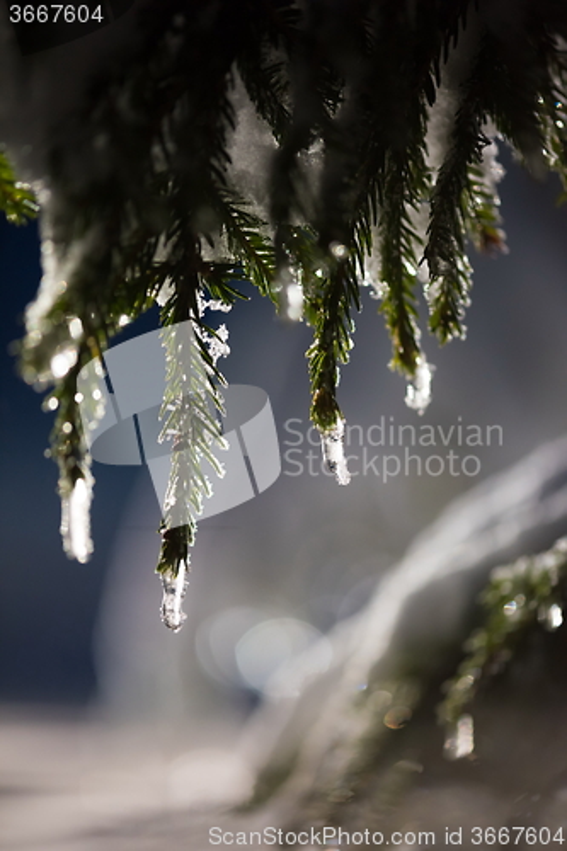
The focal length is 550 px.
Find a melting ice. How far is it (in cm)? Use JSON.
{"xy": [174, 598], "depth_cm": 22.1}
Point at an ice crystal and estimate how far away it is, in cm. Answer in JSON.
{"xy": [77, 521], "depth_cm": 17.3}
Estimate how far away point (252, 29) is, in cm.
19.2
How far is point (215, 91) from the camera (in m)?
0.178
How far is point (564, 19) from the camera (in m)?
0.199
